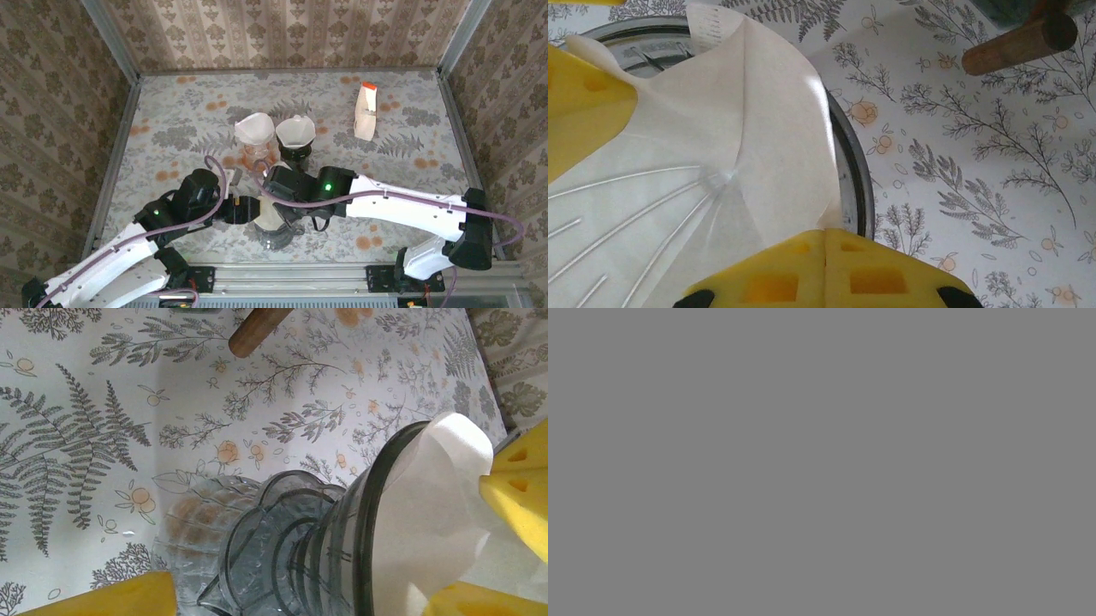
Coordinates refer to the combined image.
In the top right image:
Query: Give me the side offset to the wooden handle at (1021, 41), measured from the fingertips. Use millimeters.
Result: Should be 104 mm right.
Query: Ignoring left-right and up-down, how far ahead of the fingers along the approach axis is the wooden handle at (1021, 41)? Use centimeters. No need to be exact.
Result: I'd say 11 cm.
